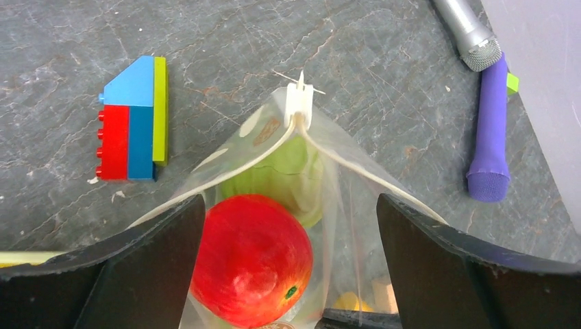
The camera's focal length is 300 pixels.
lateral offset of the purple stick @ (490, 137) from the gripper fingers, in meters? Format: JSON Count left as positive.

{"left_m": -0.268}

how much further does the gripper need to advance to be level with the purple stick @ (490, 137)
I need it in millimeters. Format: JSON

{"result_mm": 200}

